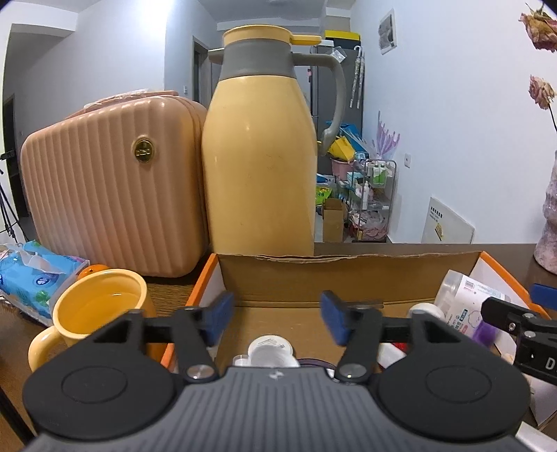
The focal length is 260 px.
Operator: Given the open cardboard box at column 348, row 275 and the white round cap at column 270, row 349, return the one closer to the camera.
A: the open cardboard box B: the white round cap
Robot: B
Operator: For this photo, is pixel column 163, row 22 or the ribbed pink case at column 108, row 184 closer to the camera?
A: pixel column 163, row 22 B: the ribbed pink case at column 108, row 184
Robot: B
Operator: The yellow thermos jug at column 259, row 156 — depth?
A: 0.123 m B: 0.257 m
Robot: B
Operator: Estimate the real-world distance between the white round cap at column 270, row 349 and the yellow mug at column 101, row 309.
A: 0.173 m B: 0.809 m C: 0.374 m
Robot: A
